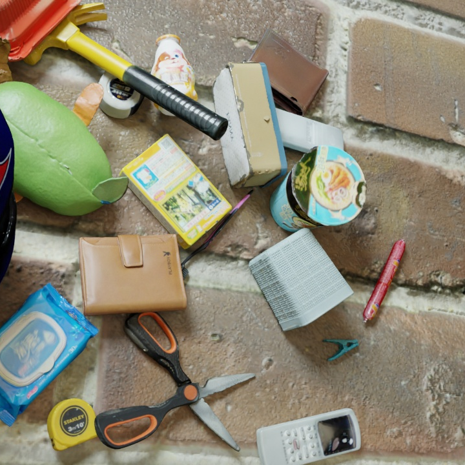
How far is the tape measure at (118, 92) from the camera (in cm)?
82.6
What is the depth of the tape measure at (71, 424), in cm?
71.7
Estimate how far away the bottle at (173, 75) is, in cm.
84.0
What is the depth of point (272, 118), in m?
0.895
